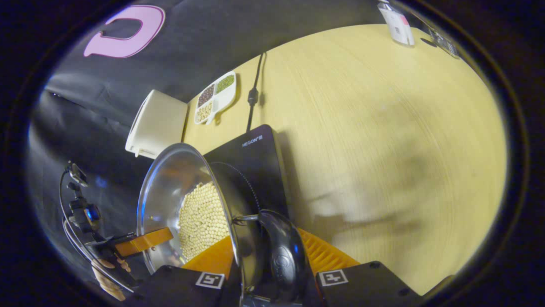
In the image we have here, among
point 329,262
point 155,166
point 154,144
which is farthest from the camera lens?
point 154,144

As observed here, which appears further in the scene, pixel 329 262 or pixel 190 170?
pixel 190 170

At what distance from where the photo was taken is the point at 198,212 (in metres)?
0.227

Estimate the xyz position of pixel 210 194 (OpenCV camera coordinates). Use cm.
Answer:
(-9.3, 6.8, 22.1)

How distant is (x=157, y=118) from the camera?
0.438 m

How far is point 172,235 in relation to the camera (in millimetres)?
242

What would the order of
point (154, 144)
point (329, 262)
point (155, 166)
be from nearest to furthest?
point (329, 262) → point (155, 166) → point (154, 144)

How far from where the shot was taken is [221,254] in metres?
0.089

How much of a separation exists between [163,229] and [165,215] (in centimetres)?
3.5

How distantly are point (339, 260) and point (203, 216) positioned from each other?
0.695 feet

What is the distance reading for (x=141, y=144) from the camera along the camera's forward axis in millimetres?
379

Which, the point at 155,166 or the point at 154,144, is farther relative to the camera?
the point at 154,144

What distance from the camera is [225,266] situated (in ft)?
0.247

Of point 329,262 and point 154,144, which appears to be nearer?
point 329,262

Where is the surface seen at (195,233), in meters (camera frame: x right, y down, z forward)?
(-0.129, 0.148, 0.216)

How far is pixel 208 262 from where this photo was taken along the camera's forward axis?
7.8cm

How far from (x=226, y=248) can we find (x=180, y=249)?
0.234 m

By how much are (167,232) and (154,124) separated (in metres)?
0.393

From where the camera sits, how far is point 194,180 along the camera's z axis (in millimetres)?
251

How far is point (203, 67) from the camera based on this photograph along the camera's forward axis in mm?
461

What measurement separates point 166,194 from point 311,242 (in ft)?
0.946

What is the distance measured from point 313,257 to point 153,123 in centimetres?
57.8

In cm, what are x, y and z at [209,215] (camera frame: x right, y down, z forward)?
(-9.5, 10.3, 21.0)
